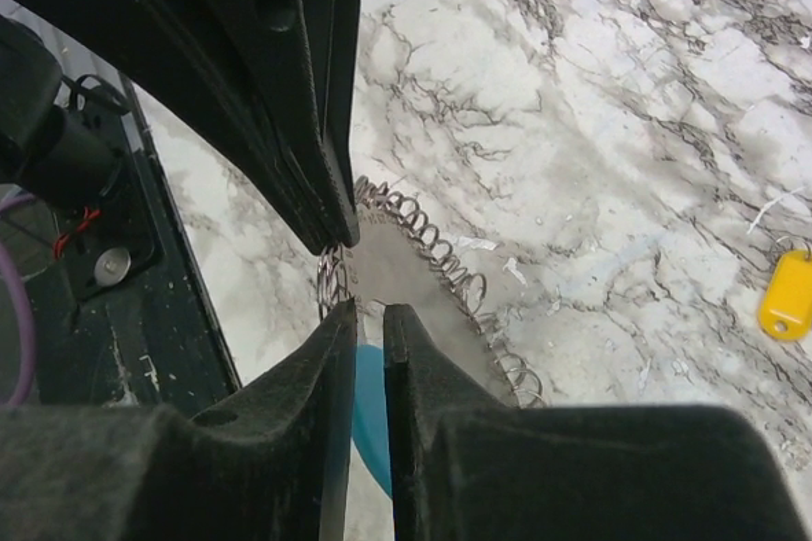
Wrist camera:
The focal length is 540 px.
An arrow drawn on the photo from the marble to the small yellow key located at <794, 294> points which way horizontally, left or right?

Right

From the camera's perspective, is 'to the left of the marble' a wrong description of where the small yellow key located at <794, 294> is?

Yes

